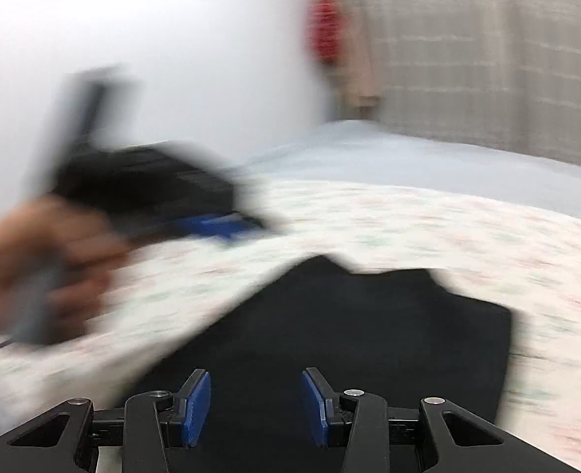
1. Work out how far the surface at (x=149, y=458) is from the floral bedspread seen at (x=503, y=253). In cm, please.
54.3 centimetres
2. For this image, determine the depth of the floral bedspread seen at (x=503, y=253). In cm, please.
48.1 centimetres
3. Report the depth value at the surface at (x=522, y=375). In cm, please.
26.9 centimetres
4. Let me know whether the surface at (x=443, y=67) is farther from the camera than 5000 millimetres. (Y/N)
N
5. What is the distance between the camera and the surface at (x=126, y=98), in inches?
54.6 inches
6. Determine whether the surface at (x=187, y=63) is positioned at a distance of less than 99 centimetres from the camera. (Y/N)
N
